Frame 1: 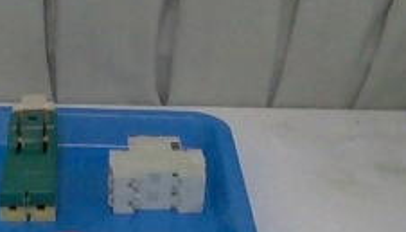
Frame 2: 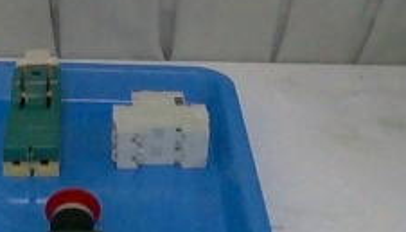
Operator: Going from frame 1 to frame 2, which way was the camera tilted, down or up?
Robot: Down.
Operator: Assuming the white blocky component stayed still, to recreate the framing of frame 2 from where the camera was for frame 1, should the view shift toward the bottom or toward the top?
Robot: Toward the bottom.
